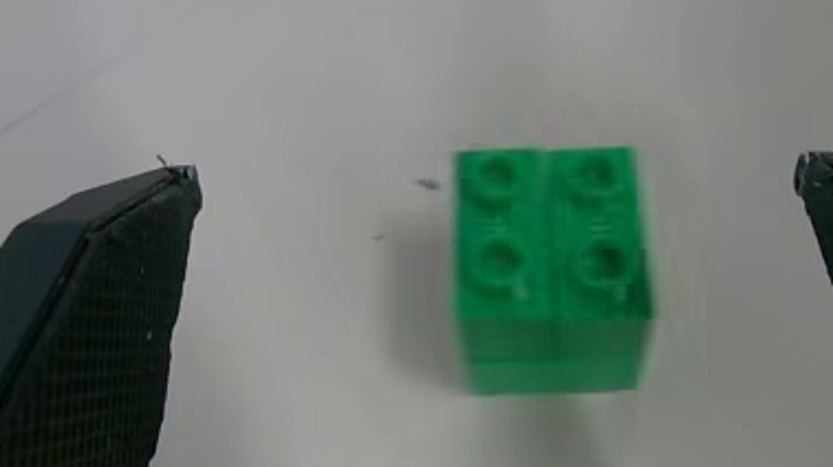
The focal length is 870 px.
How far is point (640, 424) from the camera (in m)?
0.16
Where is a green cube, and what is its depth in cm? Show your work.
Location: (552, 265)
Edge pixels: (454, 272), (650, 268)
Apparent size = √((650 - 454)² + (272 - 268)²) = 196 px
True size ≈ 3.1 cm
Depth = focal length · true size / apparent size = 870 · 3.1 / 196 = 13.8 cm
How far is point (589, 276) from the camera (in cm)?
13.5
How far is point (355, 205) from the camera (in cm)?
20.0
